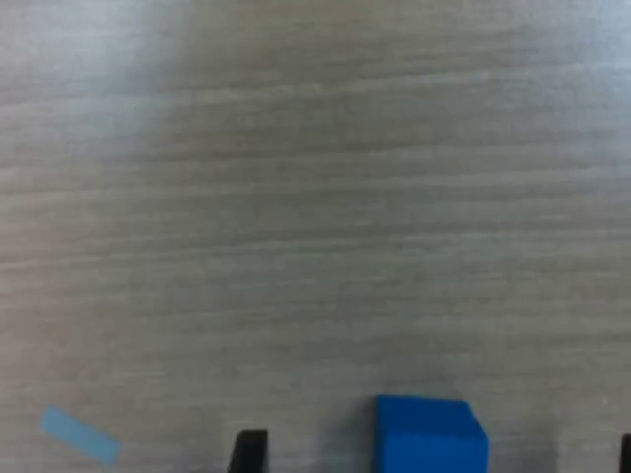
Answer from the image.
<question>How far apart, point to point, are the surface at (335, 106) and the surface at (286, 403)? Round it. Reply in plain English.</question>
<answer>The surface at (286, 403) lies at a distance from the surface at (335, 106) of about 0.08 meters.</answer>
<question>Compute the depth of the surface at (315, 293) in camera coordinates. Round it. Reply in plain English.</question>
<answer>The distance between the lens and the surface at (315, 293) is 0.17 meters.</answer>
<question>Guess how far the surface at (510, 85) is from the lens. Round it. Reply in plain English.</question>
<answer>The estimated depth of the surface at (510, 85) from the camera is 0.16 meters.</answer>
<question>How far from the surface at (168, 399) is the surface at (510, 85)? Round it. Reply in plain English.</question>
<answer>From the surface at (510, 85) to the surface at (168, 399) it is 0.13 meters.</answer>
